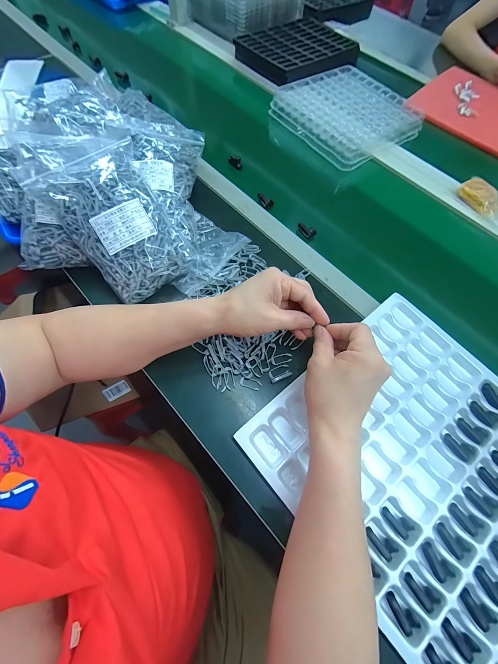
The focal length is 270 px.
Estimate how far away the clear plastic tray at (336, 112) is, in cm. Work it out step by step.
Edges: (269, 110), (422, 122)
Real span ≈ 36.1 cm
Span in pixels = sqrt((422 - 269)^2 + (122 - 110)^2) = 153 px
Depth = focal length * real span / span in pixels = 270 * 36.1 / 153 = 63.7 cm
